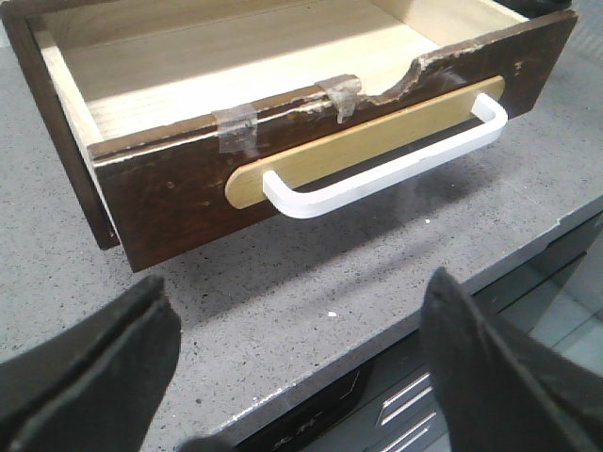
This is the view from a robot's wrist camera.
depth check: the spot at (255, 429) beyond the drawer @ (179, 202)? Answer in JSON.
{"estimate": true}

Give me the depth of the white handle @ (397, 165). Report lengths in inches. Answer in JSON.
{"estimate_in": 9.8}

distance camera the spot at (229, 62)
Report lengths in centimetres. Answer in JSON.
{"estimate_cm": 38.2}

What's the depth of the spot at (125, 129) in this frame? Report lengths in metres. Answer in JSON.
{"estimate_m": 0.318}

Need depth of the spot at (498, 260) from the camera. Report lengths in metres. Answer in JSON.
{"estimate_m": 0.398}

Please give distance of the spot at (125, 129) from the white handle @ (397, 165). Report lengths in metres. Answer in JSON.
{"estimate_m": 0.188}

